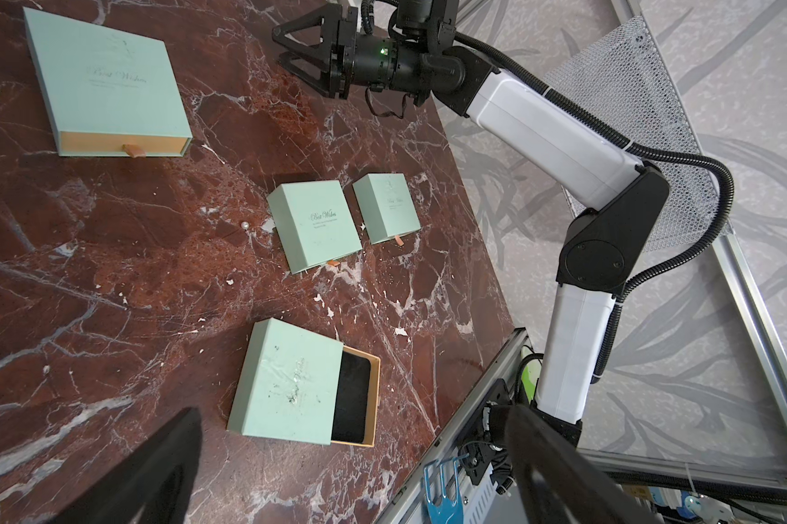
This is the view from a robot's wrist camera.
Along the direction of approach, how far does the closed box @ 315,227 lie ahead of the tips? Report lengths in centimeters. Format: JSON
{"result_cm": 26.2}
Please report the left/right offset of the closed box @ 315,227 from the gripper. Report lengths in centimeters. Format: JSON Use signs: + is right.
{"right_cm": -4.3}
